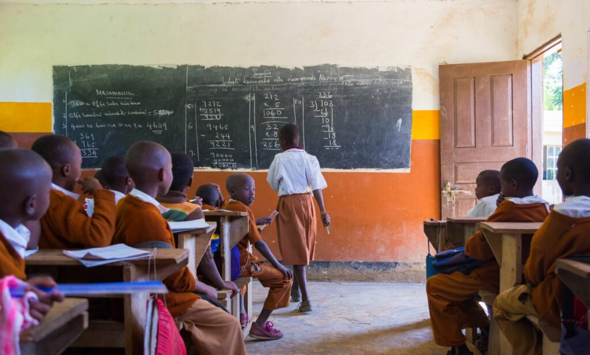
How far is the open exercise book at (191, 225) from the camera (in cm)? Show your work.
Edges: (169, 227), (208, 224)
True size ≈ 16.0 cm
Size in the image = sqrt((208 - 169)^2 + (227 - 224)^2) = 39 px
Focal length ≈ 530 px
Depth = focal length * true size / size in the image = 530 * 16.0 / 39 = 217.4 cm
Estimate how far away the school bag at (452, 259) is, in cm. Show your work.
Edges: (431, 261), (480, 262)
True size ≈ 25.1 cm
Size in the image = sqrt((480 - 431)^2 + (262 - 261)^2) = 49 px
Depth = focal length * true size / size in the image = 530 * 25.1 / 49 = 271.5 cm
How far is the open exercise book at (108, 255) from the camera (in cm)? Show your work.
Edges: (63, 251), (153, 254)
True size ≈ 27.4 cm
Size in the image = sqrt((153 - 63)^2 + (254 - 251)^2) = 90 px
Depth = focal length * true size / size in the image = 530 * 27.4 / 90 = 161.4 cm
